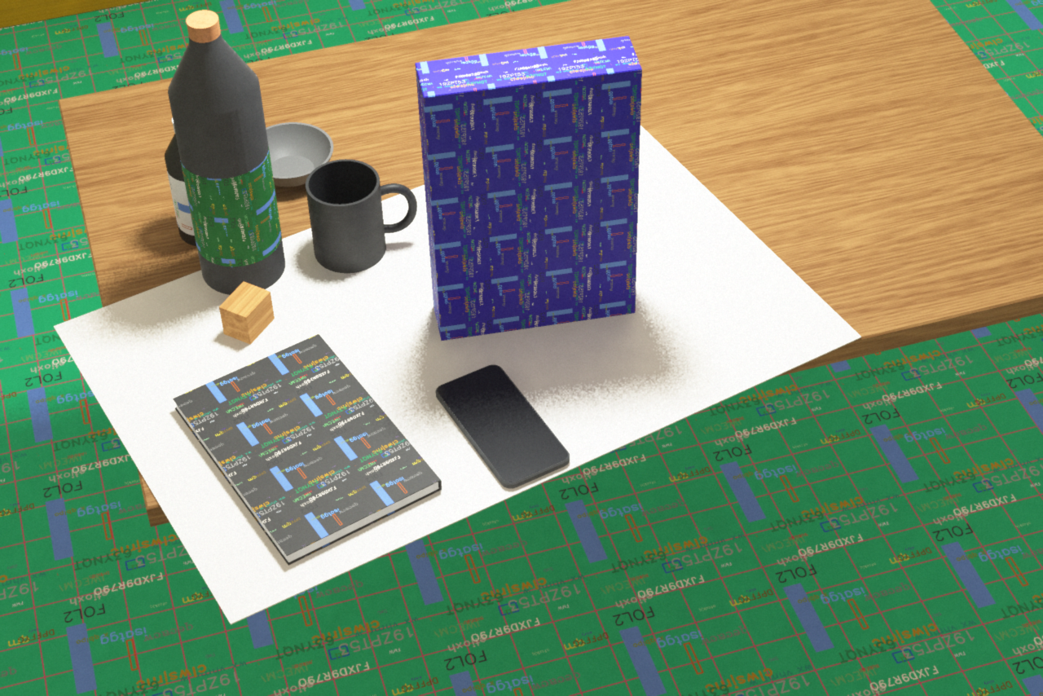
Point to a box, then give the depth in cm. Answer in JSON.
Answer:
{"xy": [531, 185], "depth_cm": 177.4}

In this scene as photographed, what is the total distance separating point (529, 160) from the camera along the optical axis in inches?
69.00

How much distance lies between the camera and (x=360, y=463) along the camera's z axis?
175.7 cm

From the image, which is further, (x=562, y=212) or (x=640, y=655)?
(x=640, y=655)

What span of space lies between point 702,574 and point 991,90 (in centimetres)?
77.6

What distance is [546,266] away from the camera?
1848 millimetres

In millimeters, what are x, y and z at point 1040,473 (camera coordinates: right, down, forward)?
(737, 179, 2674)

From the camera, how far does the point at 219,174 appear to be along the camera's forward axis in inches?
72.29

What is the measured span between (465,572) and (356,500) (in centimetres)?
86.4

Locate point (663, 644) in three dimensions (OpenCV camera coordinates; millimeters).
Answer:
(187, 389, 2475)

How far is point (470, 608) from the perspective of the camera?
2.52m

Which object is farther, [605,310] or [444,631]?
[444,631]

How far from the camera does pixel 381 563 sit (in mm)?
2583

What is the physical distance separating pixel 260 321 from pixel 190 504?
0.769 ft

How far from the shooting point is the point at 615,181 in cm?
178.9

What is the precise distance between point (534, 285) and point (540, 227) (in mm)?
74

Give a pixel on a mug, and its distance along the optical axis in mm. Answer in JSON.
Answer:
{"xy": [351, 214], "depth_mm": 1915}

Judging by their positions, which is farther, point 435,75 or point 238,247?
point 238,247

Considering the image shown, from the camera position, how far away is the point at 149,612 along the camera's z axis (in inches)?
99.67
